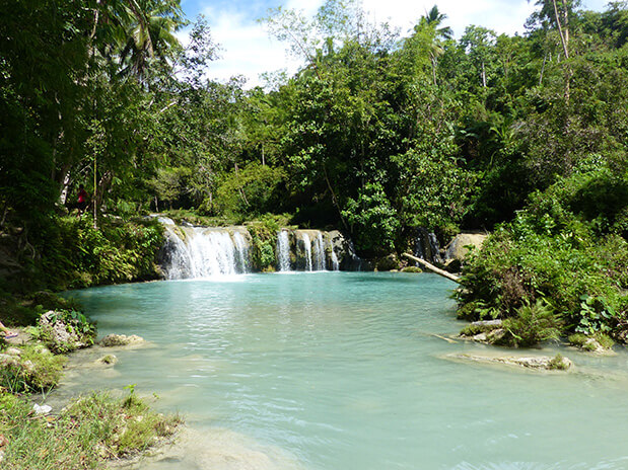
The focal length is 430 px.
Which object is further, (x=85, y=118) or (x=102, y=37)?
(x=85, y=118)

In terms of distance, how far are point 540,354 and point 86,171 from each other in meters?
14.2

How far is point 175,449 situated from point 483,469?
2259mm

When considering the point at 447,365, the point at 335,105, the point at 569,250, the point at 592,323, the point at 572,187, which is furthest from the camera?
the point at 335,105

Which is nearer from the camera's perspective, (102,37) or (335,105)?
(102,37)

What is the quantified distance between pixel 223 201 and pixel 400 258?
14637 mm

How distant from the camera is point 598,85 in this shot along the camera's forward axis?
61.2 feet

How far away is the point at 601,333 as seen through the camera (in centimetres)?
642

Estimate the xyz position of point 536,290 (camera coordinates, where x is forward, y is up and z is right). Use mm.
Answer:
(7248, -937, 3768)

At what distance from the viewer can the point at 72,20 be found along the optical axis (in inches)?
308

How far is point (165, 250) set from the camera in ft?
56.6

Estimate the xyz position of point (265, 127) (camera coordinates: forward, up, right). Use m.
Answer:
(33.90, 8.54, -3.85)

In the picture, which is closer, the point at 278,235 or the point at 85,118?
the point at 85,118

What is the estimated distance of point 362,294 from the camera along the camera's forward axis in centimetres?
1300

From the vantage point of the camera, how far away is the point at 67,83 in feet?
21.0

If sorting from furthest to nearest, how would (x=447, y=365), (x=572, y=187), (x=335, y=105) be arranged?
(x=335, y=105)
(x=572, y=187)
(x=447, y=365)

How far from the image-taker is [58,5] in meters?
6.49

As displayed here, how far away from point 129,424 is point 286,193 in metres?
28.2

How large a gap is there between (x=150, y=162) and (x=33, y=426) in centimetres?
1238

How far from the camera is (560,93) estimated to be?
19.0m

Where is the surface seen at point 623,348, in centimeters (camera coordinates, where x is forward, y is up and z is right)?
(620, -166, 450)

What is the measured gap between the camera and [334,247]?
73.2 ft

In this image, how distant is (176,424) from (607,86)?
2180 cm
